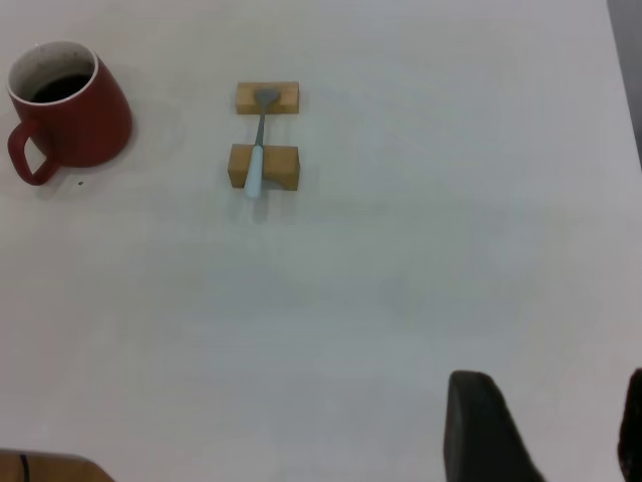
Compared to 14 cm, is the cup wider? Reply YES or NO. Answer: NO.
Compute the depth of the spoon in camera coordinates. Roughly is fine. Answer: Approximately 54 cm.
